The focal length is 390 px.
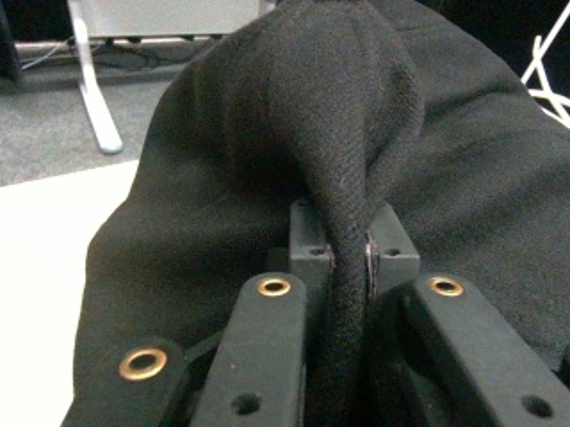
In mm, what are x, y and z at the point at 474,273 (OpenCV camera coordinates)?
(54, 17, 108)

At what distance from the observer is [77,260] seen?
0.369m

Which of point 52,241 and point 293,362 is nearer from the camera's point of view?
point 293,362

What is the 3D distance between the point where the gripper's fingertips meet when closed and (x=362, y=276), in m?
0.033

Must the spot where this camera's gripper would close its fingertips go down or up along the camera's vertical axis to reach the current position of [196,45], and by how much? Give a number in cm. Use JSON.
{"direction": "up", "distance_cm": 88.8}

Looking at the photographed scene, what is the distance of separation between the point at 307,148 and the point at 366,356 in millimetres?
47

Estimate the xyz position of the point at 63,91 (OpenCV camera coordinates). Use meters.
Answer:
(-0.876, -0.484, 1.560)

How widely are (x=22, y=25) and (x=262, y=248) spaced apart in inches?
79.06

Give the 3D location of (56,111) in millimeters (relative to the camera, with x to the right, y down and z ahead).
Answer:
(-846, -380, 1460)

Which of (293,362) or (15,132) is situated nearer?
(293,362)

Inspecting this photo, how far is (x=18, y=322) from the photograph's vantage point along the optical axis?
319 millimetres

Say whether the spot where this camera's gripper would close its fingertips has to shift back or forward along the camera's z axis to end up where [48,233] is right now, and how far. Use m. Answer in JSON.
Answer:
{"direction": "forward", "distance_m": 0.272}

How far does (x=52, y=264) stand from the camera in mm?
362

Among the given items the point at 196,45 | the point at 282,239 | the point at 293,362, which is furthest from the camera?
the point at 196,45

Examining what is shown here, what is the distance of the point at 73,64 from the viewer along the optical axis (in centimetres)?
170.7

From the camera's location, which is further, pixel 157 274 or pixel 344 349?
pixel 157 274

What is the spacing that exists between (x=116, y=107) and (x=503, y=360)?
1.700 m

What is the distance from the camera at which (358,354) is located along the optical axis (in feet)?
0.258

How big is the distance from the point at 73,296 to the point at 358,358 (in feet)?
1.094

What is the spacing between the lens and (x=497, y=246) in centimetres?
11.4

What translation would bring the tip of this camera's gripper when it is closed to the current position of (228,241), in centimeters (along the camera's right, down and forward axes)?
(-3.1, 0.0, 0.1)

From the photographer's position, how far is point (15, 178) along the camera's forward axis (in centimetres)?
119.4

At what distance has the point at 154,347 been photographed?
63 millimetres

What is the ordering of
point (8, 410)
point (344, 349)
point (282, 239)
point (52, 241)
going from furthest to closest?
point (52, 241)
point (8, 410)
point (282, 239)
point (344, 349)

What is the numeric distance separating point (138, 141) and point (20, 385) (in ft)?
4.075

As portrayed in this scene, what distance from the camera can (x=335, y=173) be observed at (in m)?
0.085

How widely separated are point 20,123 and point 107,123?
292 mm
